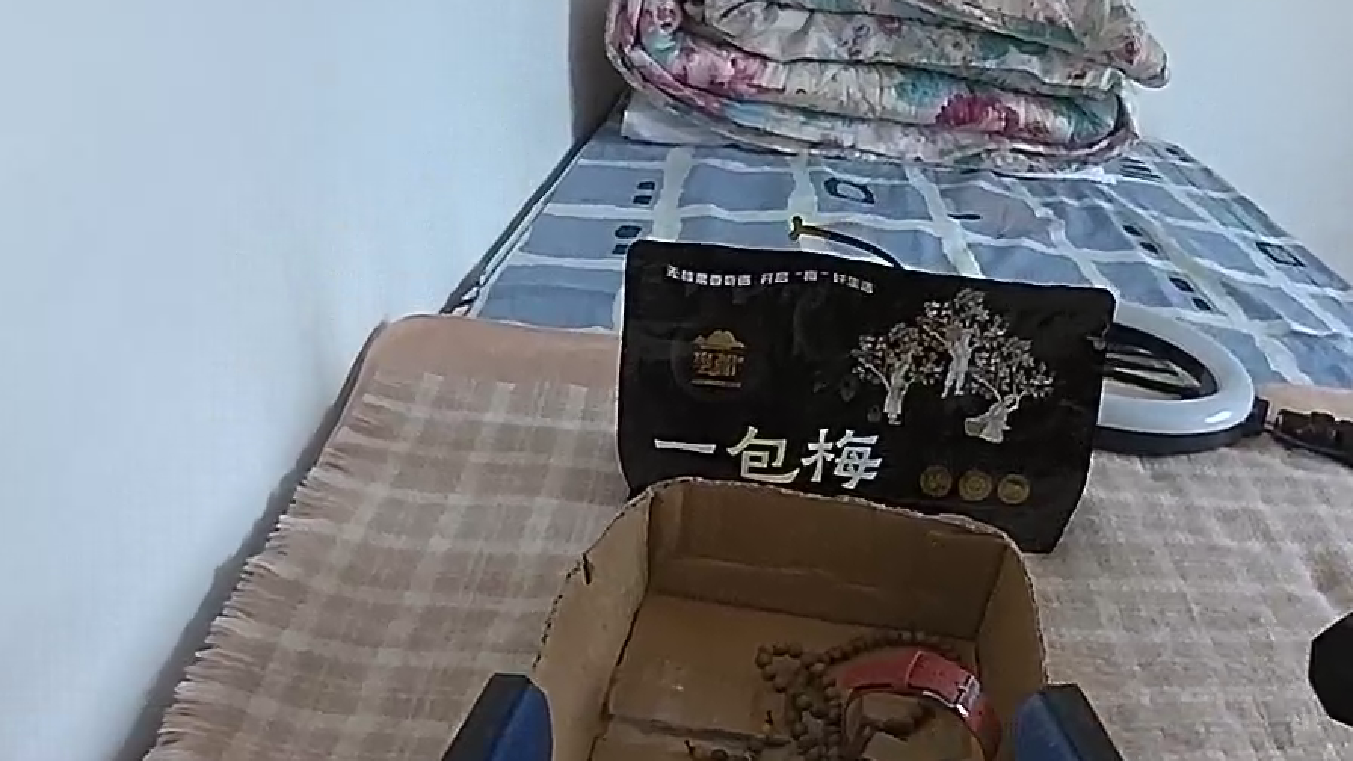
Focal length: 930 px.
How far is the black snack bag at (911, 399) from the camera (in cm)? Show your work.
Physical size ≈ 23.5 cm
Opposite edges: (621, 363), (1095, 423)
Apparent size = √((1095 − 621)² + (423 − 363)²) = 478 px
Depth = focal length × physical size / apparent size = 930 × 23.5 / 478 = 45.7 cm
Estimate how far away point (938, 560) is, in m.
0.401
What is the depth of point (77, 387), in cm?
29.0
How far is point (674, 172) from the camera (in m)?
1.075
